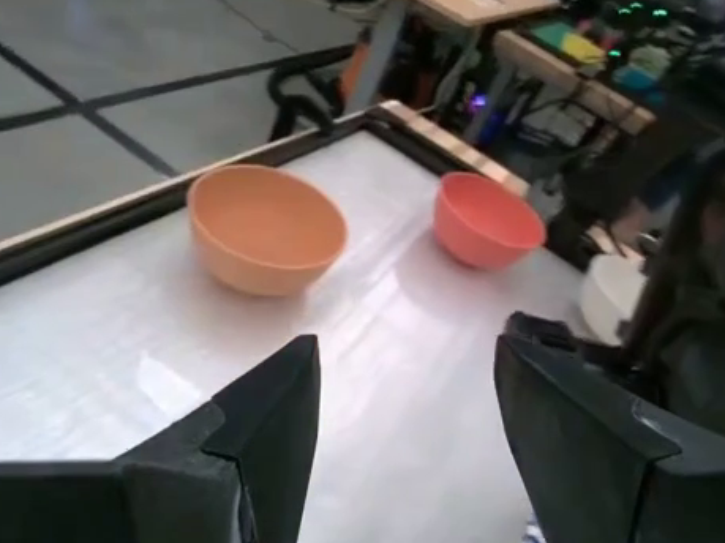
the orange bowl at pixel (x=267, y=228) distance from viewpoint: 545 mm
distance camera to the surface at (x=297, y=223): 548 mm
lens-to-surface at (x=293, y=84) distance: 3086 mm
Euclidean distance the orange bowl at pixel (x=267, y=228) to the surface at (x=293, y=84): 2781 mm
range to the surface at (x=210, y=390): 408 mm
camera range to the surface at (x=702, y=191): 275 mm
